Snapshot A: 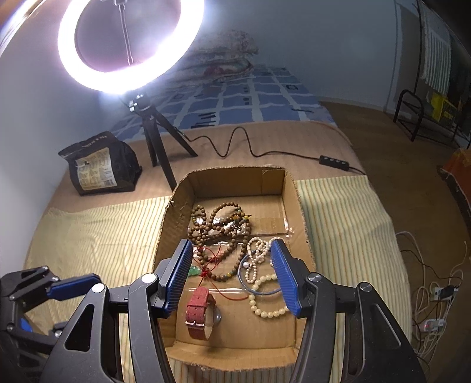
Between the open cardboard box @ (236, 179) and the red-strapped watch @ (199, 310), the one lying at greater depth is the open cardboard box.
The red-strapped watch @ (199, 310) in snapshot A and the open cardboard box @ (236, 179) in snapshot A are 0.199 metres apart.
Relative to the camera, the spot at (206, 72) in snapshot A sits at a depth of 0.853 metres.
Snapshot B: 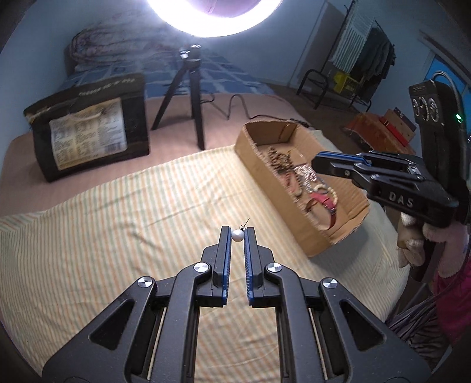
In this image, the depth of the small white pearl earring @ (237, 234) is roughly 0.122 metres.
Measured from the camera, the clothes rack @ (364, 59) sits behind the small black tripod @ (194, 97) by 1.037 metres.
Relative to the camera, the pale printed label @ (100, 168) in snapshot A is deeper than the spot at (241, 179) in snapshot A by 0.062 metres.
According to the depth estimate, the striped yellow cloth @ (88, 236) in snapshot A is 0.301 metres from the camera.
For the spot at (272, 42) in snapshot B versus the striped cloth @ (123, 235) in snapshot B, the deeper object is the spot at (272, 42) in snapshot B.
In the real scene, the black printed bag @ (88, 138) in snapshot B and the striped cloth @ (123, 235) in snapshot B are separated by 0.177 metres, point to point.
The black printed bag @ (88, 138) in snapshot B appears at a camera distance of 0.223 metres.
